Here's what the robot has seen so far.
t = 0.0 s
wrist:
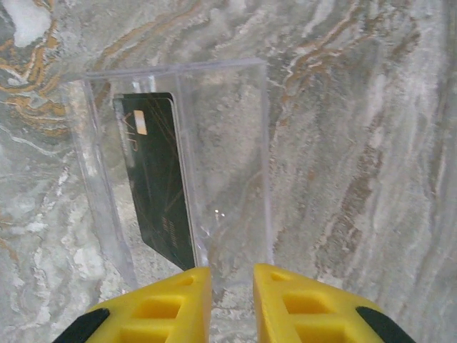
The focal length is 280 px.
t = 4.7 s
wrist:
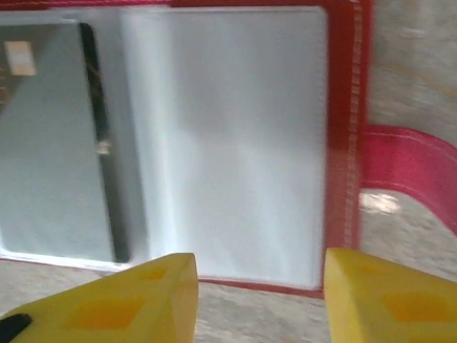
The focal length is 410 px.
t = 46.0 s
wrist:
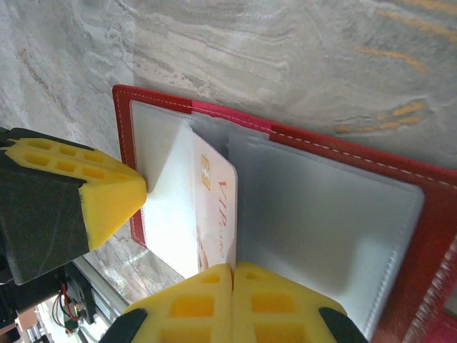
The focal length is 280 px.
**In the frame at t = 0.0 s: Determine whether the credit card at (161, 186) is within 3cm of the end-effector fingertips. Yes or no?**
No

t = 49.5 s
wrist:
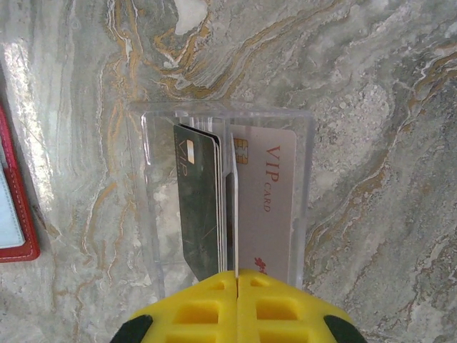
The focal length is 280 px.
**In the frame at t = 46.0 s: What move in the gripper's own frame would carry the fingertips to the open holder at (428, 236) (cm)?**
5.1cm to the right, 2.6cm up and 1.2cm back in the gripper frame.

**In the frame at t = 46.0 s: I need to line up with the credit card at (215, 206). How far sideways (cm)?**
0.6cm to the left, roughly.

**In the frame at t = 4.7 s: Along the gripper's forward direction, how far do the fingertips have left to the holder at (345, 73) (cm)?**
Approx. 4.6cm.

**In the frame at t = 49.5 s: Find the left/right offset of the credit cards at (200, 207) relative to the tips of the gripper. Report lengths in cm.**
My estimate is 1.5cm to the left.

